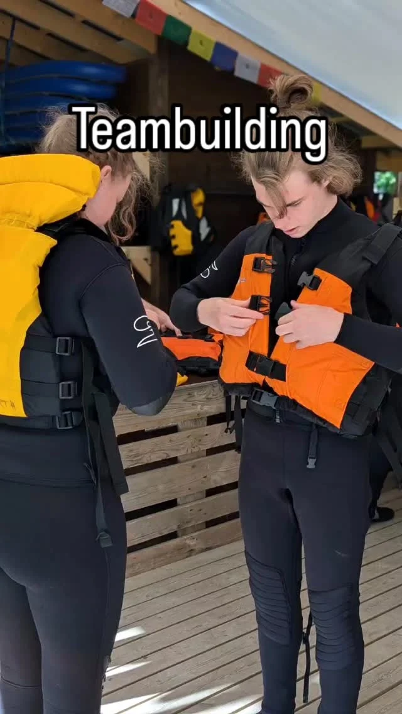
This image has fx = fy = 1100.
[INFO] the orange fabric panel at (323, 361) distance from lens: 2.7 m
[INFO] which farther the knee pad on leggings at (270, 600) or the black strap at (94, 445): the knee pad on leggings
